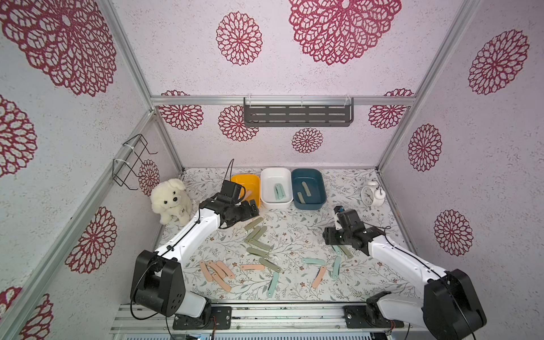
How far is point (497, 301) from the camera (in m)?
0.637
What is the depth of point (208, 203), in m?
0.613
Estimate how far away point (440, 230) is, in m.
0.850
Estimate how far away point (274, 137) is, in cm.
113.1
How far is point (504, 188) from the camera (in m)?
0.616
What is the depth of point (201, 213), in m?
0.573
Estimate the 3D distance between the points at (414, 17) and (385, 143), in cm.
55.8
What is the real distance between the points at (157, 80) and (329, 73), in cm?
72.3
